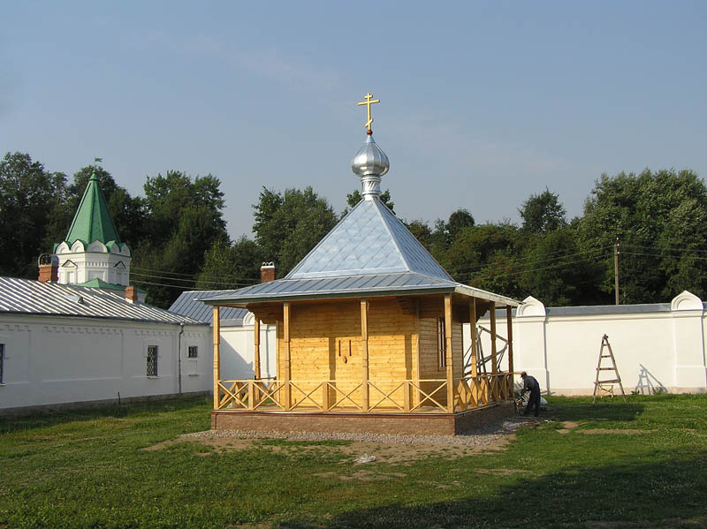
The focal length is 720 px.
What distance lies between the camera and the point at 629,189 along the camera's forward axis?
43875 millimetres

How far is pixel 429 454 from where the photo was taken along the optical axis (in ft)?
38.8

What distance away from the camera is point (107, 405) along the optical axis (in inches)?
904

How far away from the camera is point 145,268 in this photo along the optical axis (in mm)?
50594

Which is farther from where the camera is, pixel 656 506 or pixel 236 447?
pixel 236 447

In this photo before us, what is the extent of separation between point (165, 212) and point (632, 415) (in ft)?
150

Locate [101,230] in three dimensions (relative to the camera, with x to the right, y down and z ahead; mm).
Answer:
(-10616, -1450, 30328)

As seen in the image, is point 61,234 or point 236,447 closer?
point 236,447

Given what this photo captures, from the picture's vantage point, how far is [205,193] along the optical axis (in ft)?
195

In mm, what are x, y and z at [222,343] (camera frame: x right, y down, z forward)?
(-5320, 3188, 29219)

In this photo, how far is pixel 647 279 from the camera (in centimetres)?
4109

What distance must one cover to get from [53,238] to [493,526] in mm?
46790

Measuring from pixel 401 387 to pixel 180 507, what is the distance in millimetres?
7724

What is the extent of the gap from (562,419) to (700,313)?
9.11 m

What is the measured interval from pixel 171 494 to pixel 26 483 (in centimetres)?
248

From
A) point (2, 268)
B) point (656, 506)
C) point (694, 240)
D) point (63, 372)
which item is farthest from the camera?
point (2, 268)

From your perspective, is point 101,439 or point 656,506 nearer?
point 656,506

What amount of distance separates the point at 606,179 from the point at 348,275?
33.3 metres

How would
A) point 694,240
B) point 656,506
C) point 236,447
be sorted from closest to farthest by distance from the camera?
point 656,506, point 236,447, point 694,240

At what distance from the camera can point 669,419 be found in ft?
51.0

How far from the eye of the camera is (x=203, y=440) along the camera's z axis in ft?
46.5

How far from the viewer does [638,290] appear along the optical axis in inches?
1626

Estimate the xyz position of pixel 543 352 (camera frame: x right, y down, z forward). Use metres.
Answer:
(6.32, 2.93, 23.91)
